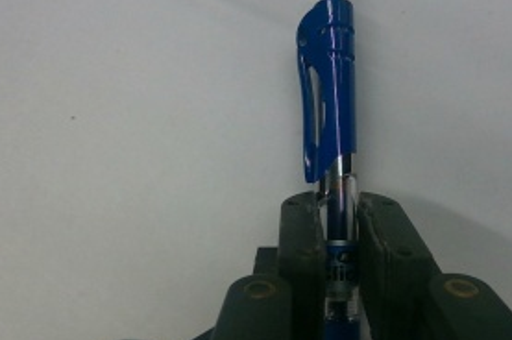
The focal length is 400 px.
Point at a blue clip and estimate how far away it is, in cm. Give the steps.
Pixel: (326, 32)
Endpoints: (302, 89), (353, 89)
Size in pixels = 353 - 302 = 51 px
Real size ≈ 1.2 cm
Distance = focal length × real size / size in pixels = 400 × 1.2 / 51 = 9.4 cm
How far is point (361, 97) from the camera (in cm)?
11.9
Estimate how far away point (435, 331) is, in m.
0.064
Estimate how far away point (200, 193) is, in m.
0.125
